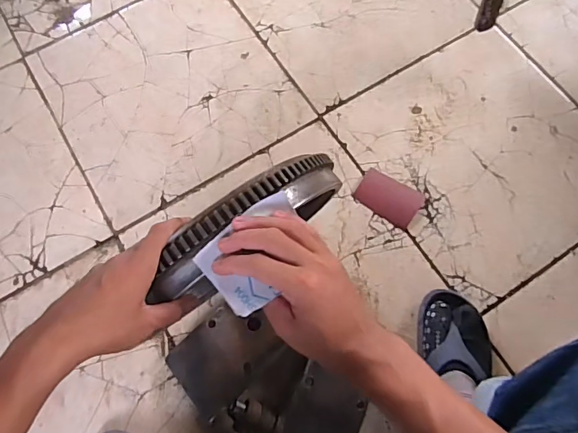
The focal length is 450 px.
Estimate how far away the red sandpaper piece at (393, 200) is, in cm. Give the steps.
Opposite edges: (360, 179), (416, 215)
Physical size ≈ 11.1 cm
Apparent size = √((416 - 360)² + (215 - 179)²) = 67 px
Depth = focal length × physical size / apparent size = 450 × 11.1 / 67 = 74.6 cm
